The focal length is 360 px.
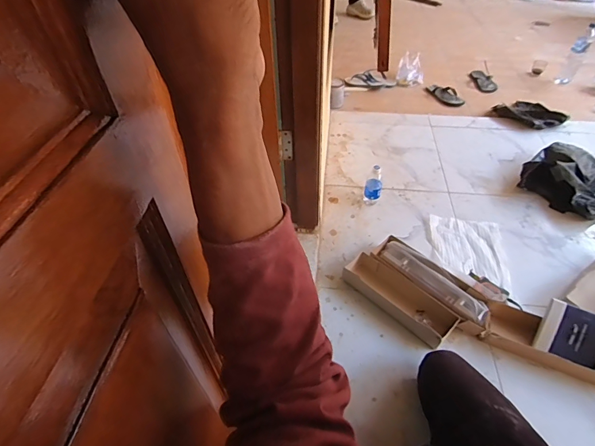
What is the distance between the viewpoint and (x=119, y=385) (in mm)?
217

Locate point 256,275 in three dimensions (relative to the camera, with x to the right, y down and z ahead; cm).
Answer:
(-2.5, 3.2, 21.8)

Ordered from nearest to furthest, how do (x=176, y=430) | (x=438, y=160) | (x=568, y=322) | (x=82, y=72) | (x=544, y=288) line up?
1. (x=82, y=72)
2. (x=176, y=430)
3. (x=568, y=322)
4. (x=544, y=288)
5. (x=438, y=160)

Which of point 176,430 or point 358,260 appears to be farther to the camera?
point 358,260

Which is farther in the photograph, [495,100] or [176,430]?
[495,100]

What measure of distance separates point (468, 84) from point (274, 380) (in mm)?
2308

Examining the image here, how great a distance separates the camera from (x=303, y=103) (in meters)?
0.911

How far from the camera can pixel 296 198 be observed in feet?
3.811

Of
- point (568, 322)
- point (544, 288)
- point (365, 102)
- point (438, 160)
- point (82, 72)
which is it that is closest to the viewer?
point (82, 72)

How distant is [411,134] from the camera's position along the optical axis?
171.1cm

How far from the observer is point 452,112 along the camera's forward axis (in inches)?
77.73

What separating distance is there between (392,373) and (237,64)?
3.188 feet

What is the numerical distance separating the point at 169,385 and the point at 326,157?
1.385m

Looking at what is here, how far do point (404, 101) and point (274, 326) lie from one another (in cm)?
196.1

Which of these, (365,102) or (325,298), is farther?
(365,102)

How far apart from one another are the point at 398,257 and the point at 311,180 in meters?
0.378

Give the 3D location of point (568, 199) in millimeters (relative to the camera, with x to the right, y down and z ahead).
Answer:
(999, -88, 1310)

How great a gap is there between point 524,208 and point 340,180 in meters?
0.707

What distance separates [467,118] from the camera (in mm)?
1777

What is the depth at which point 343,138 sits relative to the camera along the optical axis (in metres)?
1.680

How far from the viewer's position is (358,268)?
1.112m

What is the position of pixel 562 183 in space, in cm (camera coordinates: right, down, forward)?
(98.2, -14.8, 131.7)

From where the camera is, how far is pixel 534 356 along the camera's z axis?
0.953m
